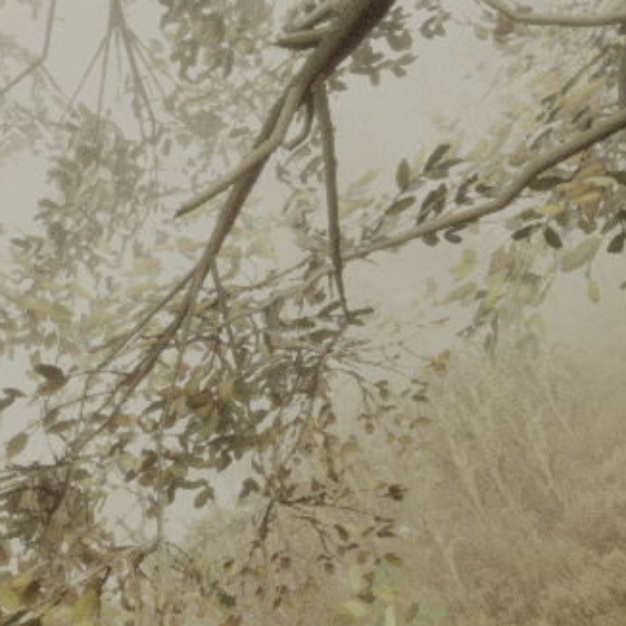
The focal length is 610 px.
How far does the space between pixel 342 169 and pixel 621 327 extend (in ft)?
74.0

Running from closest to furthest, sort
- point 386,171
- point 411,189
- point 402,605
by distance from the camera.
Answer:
point 411,189 → point 402,605 → point 386,171

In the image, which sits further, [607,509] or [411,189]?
[607,509]

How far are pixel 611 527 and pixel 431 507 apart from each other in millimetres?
2488

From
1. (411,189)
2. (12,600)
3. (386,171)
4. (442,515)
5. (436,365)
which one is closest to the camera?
(12,600)

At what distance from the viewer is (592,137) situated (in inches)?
104

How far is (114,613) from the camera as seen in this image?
13.7 ft

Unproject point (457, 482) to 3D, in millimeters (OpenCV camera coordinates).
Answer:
(1504, 1878, 7128)

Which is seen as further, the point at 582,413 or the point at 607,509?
the point at 582,413

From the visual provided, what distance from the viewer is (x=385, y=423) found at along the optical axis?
40.7 feet

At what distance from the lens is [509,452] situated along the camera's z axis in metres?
7.60

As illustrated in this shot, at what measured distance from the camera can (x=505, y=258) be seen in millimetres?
3815

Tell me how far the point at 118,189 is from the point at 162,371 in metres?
2.53

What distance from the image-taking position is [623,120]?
2590 millimetres

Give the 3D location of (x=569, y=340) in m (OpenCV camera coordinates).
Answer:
(5.67, 0.66, 15.47)

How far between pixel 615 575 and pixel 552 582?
1.63 ft

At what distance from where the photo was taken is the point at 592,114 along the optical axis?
11.6 ft

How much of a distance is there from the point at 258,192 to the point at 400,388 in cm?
2086

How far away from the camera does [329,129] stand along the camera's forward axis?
9.68 ft

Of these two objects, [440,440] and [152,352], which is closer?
[152,352]

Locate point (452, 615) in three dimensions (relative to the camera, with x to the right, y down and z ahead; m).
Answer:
(1.25, 2.90, 6.15)

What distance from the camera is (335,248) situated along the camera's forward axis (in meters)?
3.26

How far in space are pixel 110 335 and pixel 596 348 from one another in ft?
34.1
